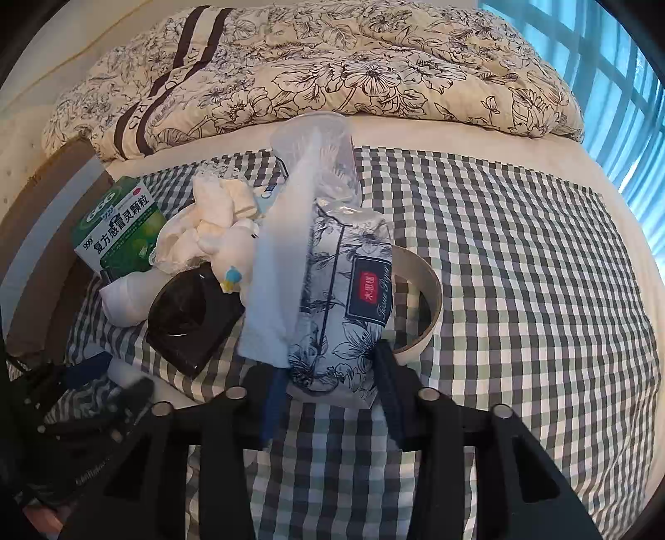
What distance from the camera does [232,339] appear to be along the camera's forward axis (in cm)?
17.3

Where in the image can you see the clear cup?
(319, 144)

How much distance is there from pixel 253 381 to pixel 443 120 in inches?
17.06

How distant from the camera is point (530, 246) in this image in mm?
195

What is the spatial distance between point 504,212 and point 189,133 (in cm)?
50.6

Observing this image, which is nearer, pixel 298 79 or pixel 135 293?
pixel 135 293

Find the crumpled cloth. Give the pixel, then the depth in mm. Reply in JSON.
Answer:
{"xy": [215, 215], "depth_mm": 169}

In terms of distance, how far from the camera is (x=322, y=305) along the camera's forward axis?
0.352 ft

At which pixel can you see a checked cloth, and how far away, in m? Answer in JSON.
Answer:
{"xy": [518, 270], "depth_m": 0.183}

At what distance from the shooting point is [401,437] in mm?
62

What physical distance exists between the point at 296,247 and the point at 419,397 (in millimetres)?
72

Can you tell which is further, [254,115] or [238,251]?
[254,115]

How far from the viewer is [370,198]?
23.5 centimetres

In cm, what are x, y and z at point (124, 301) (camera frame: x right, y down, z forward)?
(-17.3, 1.9, 16.1)

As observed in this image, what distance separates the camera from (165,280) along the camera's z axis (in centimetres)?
17.5

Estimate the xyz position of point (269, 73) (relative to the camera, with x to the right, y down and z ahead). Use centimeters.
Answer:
(-10.6, -34.7, 32.0)

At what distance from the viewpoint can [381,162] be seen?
0.26m

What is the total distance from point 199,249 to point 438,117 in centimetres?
38.5

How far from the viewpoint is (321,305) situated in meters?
0.11

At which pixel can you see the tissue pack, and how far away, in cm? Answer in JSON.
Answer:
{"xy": [345, 299], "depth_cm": 10.9}

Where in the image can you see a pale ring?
[431, 300]

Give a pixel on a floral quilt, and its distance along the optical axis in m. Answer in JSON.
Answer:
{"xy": [332, 62], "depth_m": 0.312}

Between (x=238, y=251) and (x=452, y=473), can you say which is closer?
(x=452, y=473)
